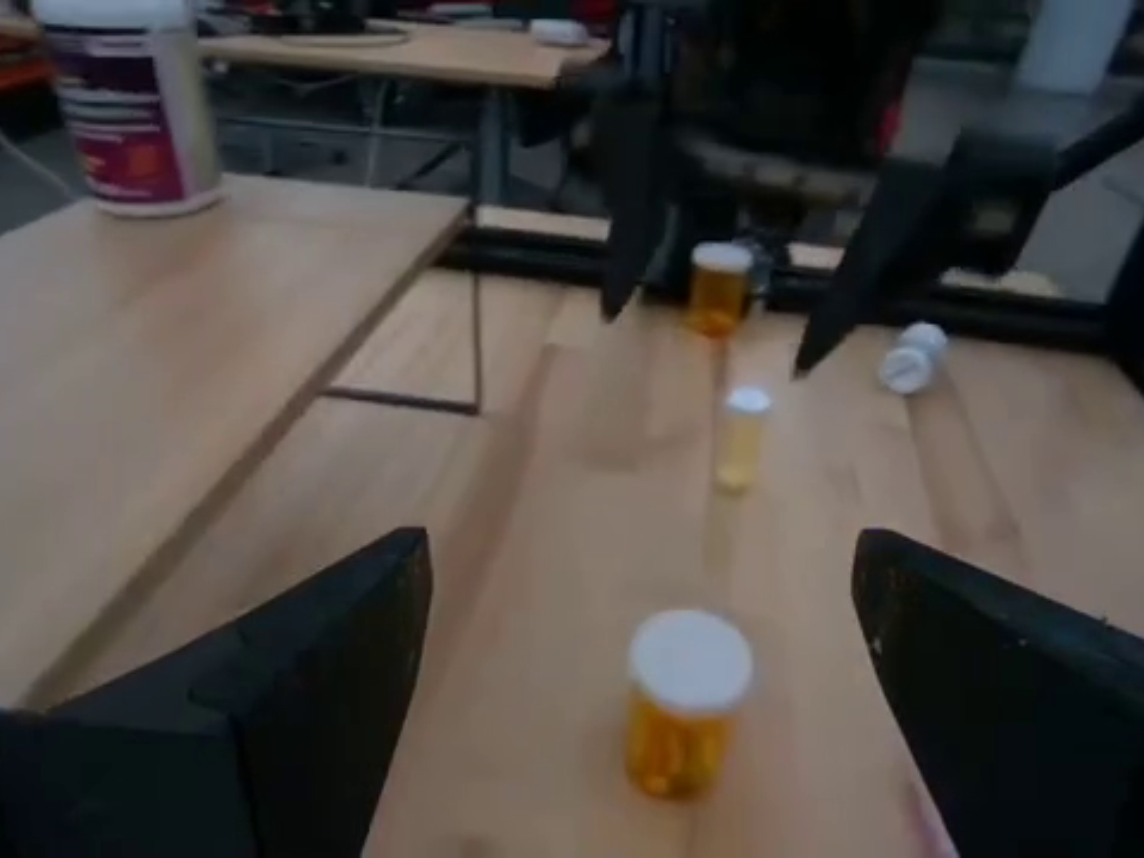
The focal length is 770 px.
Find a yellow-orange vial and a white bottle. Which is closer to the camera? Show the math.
Yellow-orange vial: pixel (692, 658), depth ≈ 28.4 cm
White bottle: pixel (120, 44), depth ≈ 34.6 cm
Comparison: 28.4 < 34.6
Closer: yellow-orange vial
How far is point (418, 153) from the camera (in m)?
3.507
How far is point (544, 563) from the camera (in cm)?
41.5
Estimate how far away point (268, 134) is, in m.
3.609
